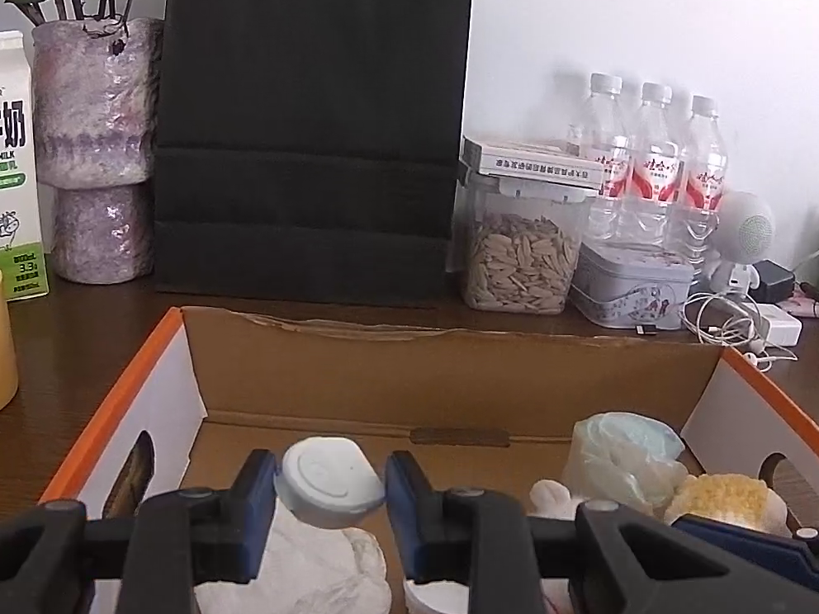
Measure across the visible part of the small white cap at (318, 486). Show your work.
True span ≈ 2.2 cm
Edges: (288, 508), (364, 456)
Apparent span = √((364 − 288)² + (508 − 456)²) = 92 px
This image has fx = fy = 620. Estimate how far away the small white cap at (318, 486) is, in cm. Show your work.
Distance = focal length × true span / apparent span = 620 × 2.2 / 92 = 14.8 cm
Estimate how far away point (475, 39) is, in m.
0.56
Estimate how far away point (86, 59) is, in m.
0.45
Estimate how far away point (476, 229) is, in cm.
52.1
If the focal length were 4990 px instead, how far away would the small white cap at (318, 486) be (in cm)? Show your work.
Distance = focal length × true span / apparent span = 4990 × 2.2 / 92 = 119.3 cm
